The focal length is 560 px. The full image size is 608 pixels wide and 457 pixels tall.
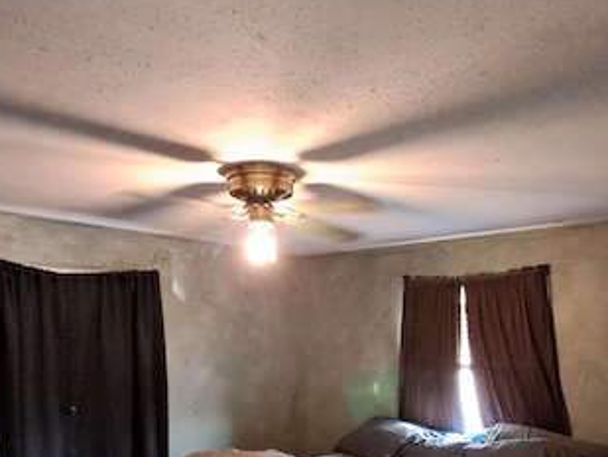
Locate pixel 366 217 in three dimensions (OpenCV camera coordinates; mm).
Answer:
(349, -42, 3141)

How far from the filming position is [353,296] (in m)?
4.53

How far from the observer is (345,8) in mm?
1154

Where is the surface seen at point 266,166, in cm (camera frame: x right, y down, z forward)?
(-14, -21, 203)

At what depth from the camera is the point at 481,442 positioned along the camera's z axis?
3.32 m

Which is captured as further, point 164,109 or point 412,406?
point 412,406

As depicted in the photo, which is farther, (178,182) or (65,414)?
(65,414)

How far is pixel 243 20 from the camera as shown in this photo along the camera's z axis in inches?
46.9

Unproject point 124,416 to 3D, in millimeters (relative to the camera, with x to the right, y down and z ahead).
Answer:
(-1125, 1190, 3349)

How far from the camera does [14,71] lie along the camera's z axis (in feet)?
4.56

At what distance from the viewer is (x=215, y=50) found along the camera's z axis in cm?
131

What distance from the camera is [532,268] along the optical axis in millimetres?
3544

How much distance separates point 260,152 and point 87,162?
679 millimetres

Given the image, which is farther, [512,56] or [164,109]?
[164,109]

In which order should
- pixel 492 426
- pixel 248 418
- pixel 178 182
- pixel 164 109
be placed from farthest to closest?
pixel 248 418 > pixel 492 426 > pixel 178 182 > pixel 164 109

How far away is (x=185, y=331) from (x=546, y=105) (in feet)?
9.68

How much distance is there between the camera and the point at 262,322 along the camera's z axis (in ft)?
14.6

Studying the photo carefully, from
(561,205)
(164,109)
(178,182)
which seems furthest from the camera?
(561,205)

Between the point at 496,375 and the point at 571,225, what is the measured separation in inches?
41.2

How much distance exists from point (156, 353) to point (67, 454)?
802mm

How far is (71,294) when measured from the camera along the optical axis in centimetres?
326

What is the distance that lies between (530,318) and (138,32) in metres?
3.03

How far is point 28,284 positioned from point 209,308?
4.39 feet
